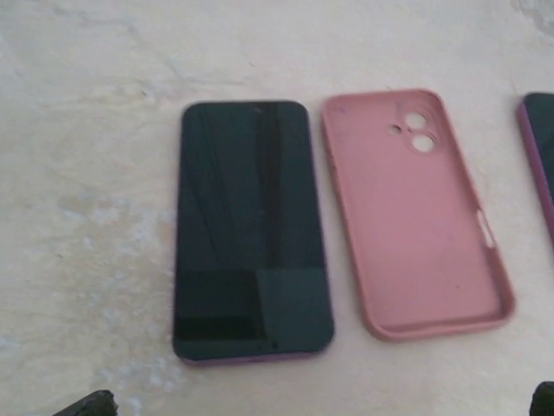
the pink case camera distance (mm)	225
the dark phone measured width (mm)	69
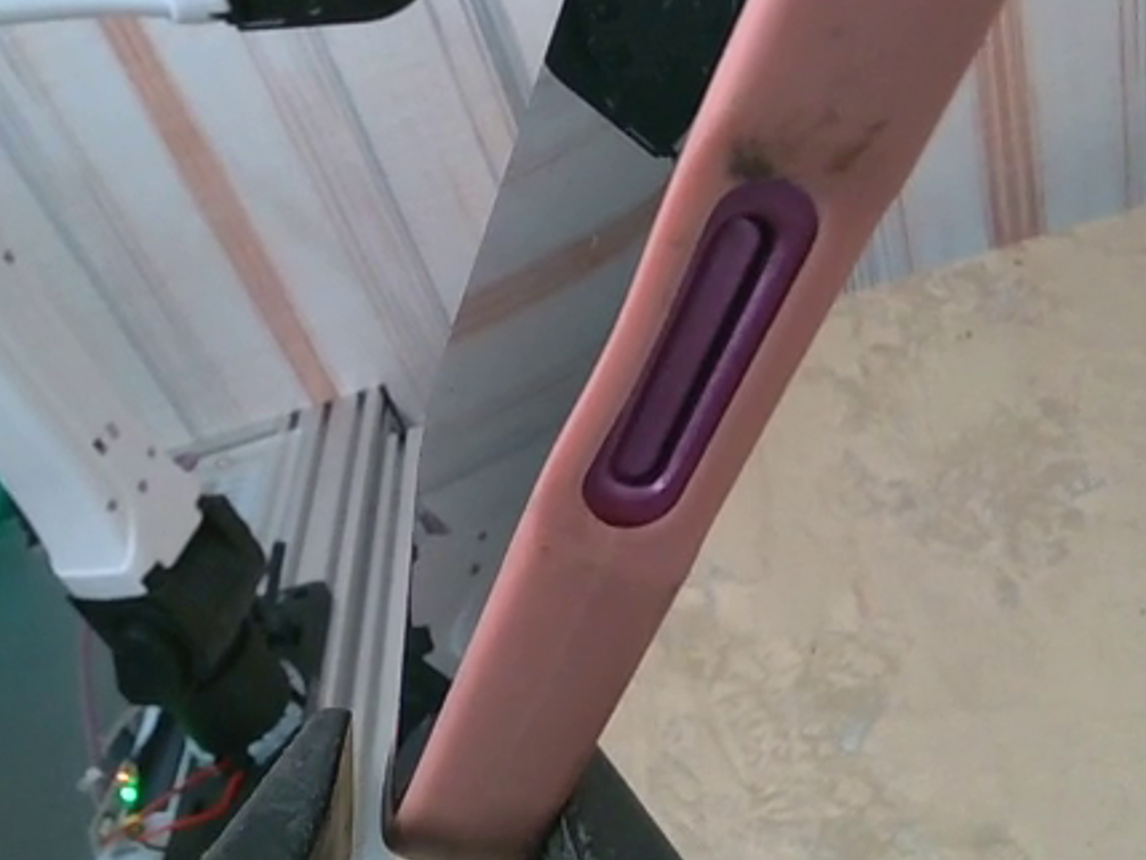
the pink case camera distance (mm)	62
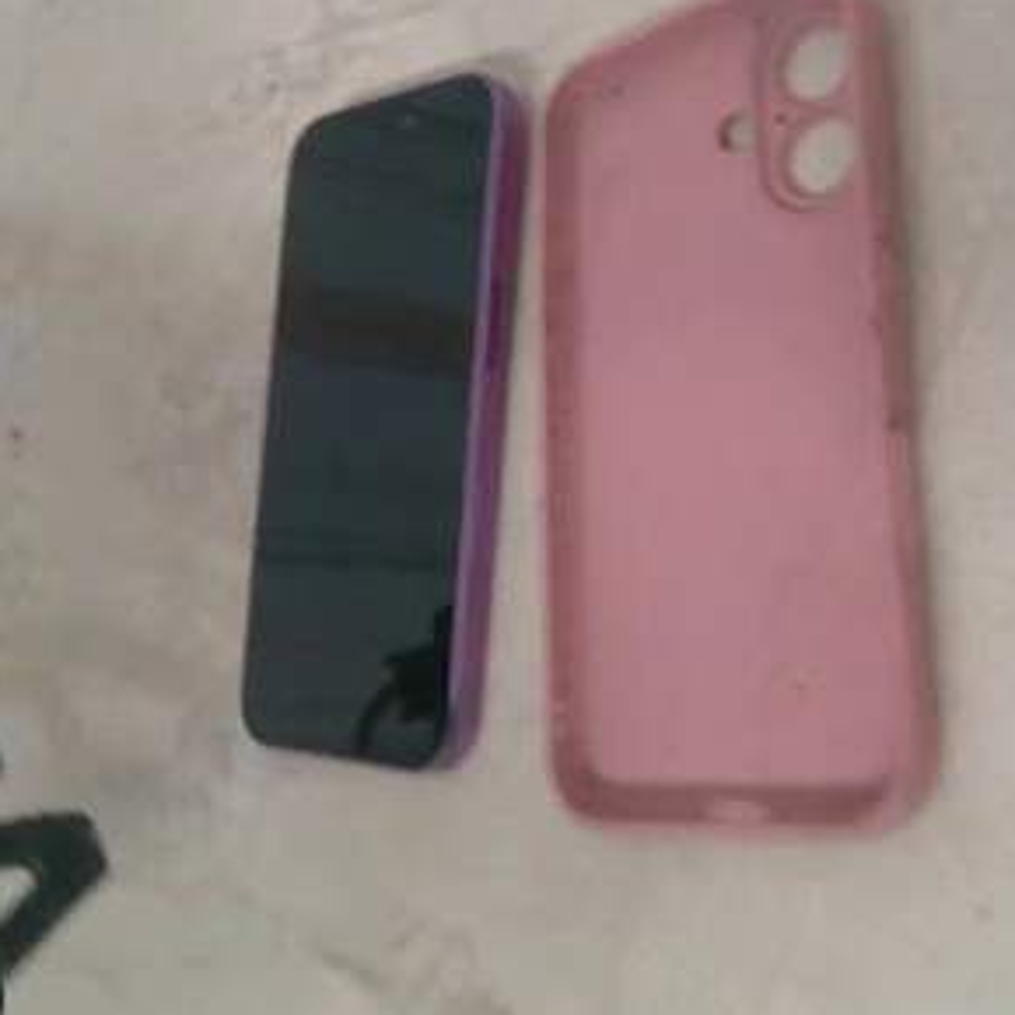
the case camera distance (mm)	246
